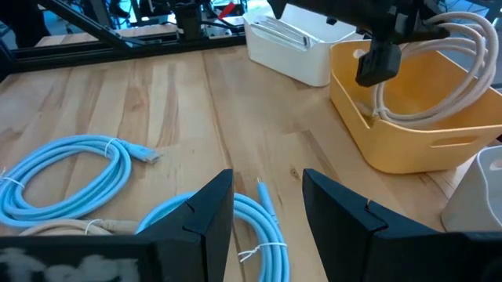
From where the picture was taken, the bin seen at <408, 145> is about 0.250 m away.
The lateral correction needed for the bin seen at <408, 145> is to the right.
